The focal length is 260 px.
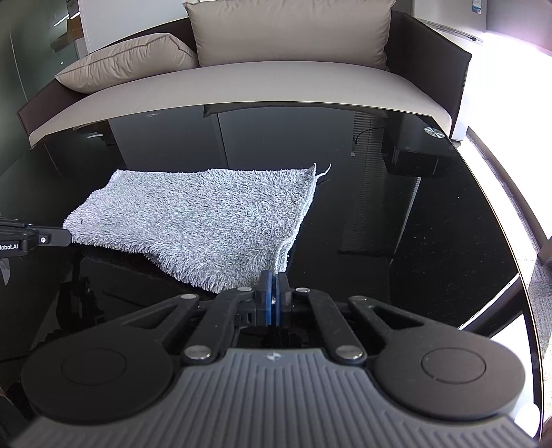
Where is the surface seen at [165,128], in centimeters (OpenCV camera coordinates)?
(-20.5, -17.1, 43.6)

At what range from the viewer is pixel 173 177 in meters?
0.305

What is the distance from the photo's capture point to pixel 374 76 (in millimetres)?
793

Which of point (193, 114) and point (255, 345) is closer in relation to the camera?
point (255, 345)

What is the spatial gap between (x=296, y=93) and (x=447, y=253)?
597mm

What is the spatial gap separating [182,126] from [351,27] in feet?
2.897

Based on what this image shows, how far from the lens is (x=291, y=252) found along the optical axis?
0.703ft

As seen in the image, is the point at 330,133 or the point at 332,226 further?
the point at 330,133

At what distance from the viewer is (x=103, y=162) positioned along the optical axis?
15.03 inches

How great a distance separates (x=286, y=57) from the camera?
38.33 inches

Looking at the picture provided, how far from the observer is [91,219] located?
0.250 m

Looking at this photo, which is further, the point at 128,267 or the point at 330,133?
the point at 330,133

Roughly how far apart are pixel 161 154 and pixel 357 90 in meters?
0.594

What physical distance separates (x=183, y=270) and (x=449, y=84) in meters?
0.802

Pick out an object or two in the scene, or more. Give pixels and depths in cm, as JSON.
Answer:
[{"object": "black table", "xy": [431, 241], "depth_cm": 20.7}]

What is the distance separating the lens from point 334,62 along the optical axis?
93.7 cm

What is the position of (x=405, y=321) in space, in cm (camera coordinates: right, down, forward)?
(4.3, 3.3, 7.1)

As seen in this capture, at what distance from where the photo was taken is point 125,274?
0.207 meters
